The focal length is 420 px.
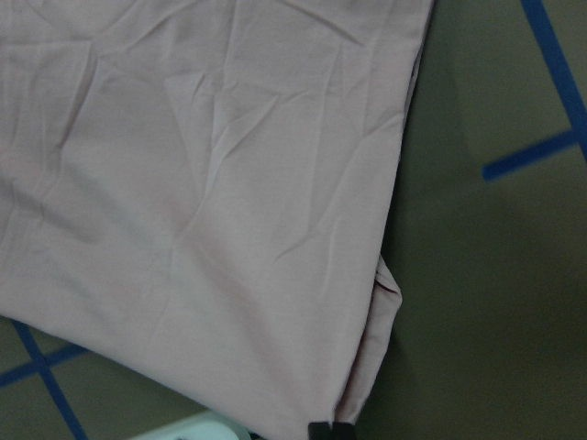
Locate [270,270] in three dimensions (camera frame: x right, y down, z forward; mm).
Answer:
(-15, 32, 261)

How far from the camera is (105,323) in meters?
0.286

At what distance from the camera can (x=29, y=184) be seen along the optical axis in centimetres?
29.4

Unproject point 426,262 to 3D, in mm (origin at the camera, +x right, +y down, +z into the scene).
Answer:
(82, 27, 262)

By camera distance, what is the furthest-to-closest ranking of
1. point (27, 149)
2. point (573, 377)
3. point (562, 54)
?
point (27, 149)
point (573, 377)
point (562, 54)

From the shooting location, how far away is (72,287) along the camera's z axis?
0.972 ft

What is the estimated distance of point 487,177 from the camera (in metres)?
0.250

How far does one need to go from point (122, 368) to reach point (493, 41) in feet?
1.061

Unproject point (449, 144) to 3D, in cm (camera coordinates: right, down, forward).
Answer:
(9.2, -4.4, 25.1)

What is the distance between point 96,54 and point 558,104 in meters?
0.284

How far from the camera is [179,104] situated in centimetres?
27.2

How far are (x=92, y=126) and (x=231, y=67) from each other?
103 mm

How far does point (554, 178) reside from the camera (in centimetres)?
24.5

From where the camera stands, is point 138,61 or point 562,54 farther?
point 138,61

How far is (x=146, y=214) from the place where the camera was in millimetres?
280

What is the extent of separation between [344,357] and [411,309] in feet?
0.197

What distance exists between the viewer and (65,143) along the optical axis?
0.287 m

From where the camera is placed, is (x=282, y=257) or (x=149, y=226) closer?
(x=282, y=257)

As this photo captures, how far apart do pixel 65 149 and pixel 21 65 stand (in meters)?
0.064

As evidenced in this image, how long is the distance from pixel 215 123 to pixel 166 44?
5.8 cm

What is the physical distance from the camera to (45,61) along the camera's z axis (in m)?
0.282

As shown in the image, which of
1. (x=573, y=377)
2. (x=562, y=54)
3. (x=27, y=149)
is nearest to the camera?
(x=562, y=54)

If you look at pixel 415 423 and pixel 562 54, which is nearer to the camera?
pixel 562 54
